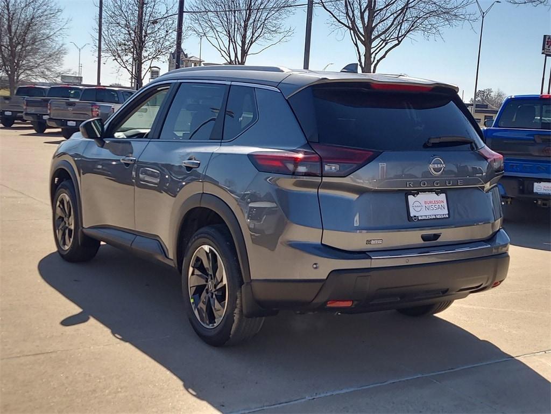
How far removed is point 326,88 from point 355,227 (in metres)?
0.89

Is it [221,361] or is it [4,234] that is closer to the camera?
[221,361]

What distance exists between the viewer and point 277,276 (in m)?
3.95

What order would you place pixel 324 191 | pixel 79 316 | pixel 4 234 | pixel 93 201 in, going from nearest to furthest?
pixel 324 191 < pixel 79 316 < pixel 93 201 < pixel 4 234

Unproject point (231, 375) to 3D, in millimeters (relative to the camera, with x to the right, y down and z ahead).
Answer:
(-264, 1002, 4070)

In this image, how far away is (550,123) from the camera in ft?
34.0

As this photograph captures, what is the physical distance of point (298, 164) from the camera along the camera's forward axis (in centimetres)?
388

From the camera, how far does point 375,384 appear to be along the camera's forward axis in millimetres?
4062

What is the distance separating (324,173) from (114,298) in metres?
2.43

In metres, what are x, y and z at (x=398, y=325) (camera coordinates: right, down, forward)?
(0.94, 0.90, 5.24)

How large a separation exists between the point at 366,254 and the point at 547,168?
6.37m

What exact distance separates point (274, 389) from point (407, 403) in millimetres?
750

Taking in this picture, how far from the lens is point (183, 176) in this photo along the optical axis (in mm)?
4719

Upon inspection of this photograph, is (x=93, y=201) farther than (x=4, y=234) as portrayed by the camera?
No

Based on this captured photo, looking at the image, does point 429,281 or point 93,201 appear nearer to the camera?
point 429,281

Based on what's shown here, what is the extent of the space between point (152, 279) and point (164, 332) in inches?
56.4

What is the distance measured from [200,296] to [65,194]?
96.1 inches

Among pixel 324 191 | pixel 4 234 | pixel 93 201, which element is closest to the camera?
pixel 324 191

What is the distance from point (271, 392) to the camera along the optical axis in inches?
153

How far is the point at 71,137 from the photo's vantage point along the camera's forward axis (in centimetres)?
668

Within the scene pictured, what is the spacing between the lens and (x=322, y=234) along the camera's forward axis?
3.87 metres

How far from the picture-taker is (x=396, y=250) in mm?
4004

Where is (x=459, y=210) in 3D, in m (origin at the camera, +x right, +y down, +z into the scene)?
(1.15, 0.02, 4.29)
